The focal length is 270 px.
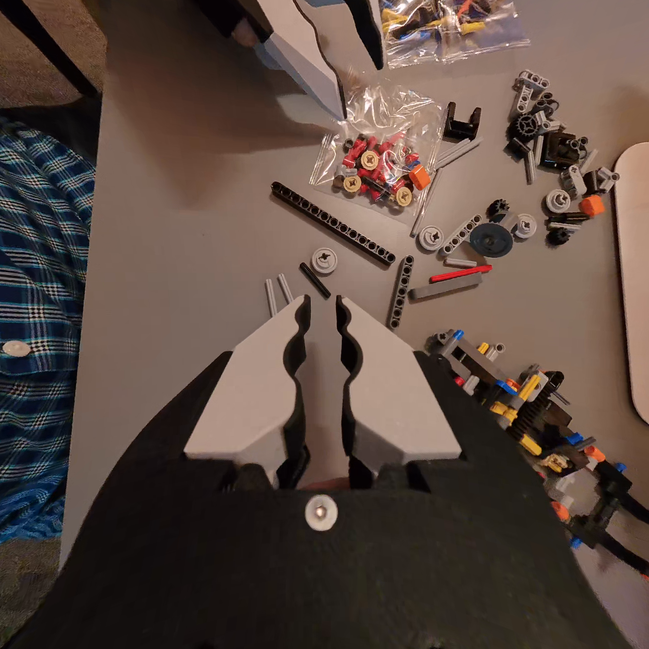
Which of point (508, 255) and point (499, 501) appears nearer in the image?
point (499, 501)

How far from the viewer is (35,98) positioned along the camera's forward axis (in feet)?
3.037

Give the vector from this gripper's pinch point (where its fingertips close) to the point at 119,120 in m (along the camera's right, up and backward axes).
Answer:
(-0.149, 0.133, -0.045)

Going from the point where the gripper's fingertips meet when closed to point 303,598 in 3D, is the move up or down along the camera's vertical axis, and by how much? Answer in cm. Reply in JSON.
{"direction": "down", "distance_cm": 5.5}

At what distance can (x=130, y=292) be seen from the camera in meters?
0.192

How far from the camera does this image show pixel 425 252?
20.7 cm

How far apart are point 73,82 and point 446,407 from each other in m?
0.811

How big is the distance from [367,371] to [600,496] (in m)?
0.254

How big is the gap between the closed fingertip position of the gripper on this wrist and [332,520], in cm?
11.4

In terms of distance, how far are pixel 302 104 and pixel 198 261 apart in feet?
0.467

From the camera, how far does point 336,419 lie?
19.7 cm

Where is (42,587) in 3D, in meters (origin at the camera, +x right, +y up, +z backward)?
(-0.886, -0.826, -0.855)

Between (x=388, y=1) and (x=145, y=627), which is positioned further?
(x=388, y=1)

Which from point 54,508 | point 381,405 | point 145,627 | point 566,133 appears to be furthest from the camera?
point 54,508

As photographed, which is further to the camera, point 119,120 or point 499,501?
point 119,120

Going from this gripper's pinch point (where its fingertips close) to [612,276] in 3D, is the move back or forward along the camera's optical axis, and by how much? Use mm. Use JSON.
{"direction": "forward", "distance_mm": 62}

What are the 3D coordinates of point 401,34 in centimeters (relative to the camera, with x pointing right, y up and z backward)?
(5.9, 22.1, -20.7)

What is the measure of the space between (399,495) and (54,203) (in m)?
0.307

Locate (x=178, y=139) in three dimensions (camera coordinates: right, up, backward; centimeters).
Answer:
(-10.6, 13.6, -19.9)

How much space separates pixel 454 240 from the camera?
0.203m

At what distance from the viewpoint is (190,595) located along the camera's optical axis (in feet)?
0.132

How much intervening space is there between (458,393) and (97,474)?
0.235m

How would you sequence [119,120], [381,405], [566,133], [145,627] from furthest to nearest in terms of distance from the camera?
[566,133]
[119,120]
[381,405]
[145,627]

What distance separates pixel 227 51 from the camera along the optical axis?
0.204m

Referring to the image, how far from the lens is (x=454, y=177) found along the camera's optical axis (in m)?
0.211

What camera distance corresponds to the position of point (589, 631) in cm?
4.0

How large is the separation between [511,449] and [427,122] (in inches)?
9.10
